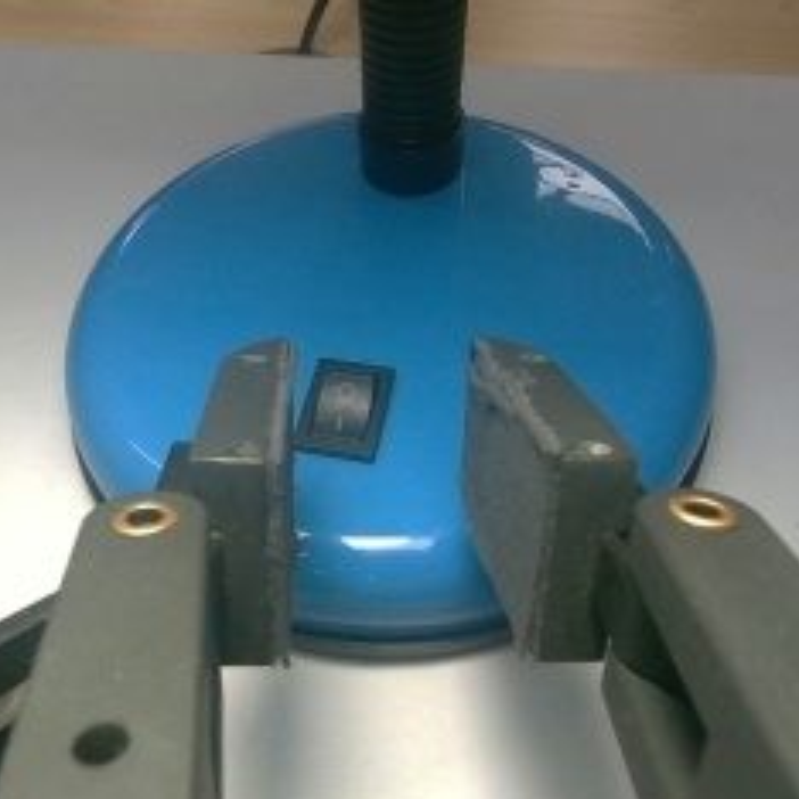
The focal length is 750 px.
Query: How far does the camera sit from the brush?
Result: Can't see any brush.
